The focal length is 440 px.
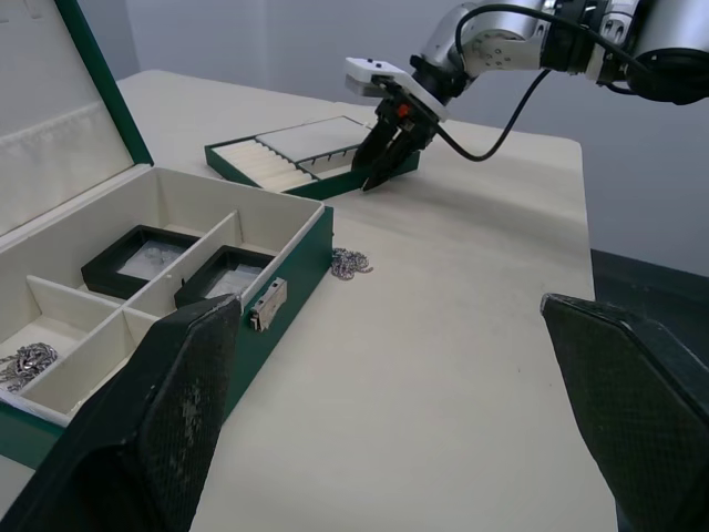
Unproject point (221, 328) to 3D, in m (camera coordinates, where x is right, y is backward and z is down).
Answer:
(-0.027, -0.086, 0.012)

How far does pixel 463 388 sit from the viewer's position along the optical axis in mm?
276

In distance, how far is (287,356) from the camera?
0.291m

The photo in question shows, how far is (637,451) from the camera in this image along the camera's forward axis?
70 millimetres

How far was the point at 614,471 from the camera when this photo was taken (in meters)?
0.075

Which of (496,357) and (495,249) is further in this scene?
(495,249)

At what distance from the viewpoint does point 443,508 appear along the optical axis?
0.217m

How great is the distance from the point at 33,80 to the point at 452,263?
0.345 metres

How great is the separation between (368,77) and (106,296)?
0.926 ft

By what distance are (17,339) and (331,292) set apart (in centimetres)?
21.6

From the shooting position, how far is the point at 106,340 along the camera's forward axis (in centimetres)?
25.4

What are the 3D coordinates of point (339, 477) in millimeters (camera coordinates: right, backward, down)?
(-9, -228, 112)

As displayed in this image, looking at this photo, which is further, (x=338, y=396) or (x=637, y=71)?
(x=637, y=71)

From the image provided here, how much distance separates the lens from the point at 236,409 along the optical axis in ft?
0.845

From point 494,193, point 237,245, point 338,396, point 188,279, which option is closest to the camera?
point 338,396

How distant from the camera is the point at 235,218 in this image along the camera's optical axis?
1.185 feet

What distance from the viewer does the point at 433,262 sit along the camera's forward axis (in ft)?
1.250

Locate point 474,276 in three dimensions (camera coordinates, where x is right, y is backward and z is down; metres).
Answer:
(0.101, -0.367, 0.009)

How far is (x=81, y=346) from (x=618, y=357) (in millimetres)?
258

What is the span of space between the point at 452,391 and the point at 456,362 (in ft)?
0.081

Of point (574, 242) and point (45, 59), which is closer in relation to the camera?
point (45, 59)

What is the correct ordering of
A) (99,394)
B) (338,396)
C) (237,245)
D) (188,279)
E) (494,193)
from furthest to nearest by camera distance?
1. (494,193)
2. (237,245)
3. (188,279)
4. (338,396)
5. (99,394)

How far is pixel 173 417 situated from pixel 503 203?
17.92 inches
